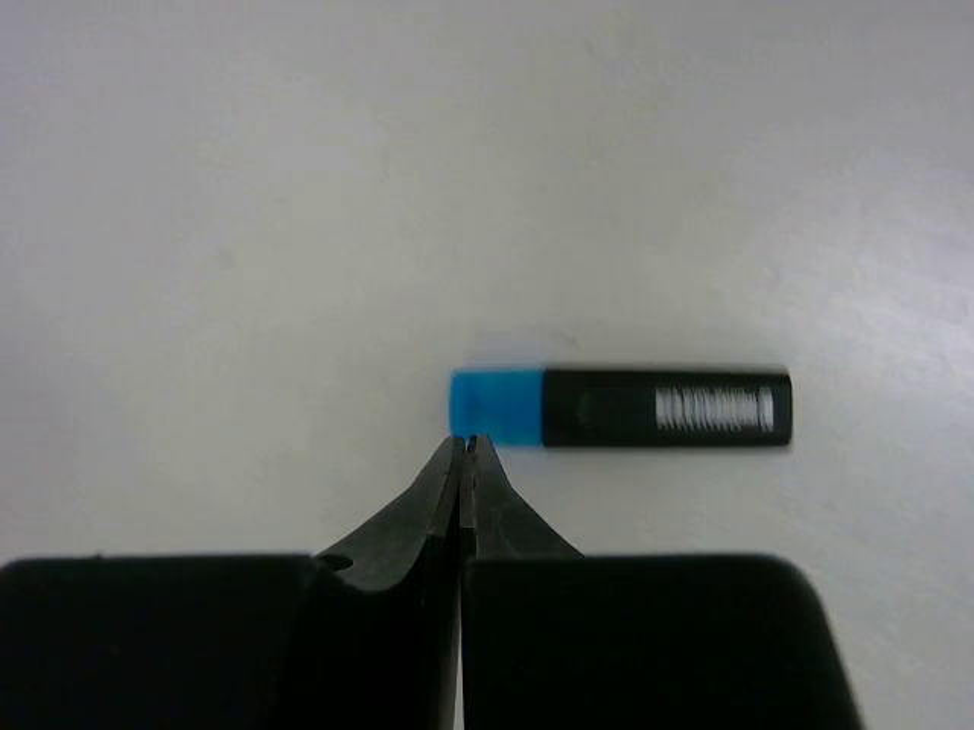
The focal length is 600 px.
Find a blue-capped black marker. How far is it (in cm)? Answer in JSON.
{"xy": [556, 406], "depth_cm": 18.8}
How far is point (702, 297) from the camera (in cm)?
18.9
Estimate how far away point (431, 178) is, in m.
0.220
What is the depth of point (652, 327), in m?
0.193
